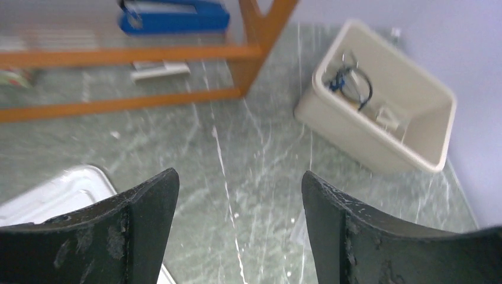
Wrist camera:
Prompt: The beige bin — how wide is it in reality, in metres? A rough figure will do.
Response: 0.29

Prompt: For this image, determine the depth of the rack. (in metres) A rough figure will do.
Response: 0.40

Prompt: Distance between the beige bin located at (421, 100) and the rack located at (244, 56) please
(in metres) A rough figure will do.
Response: 0.43

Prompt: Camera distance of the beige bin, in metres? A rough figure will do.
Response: 0.57

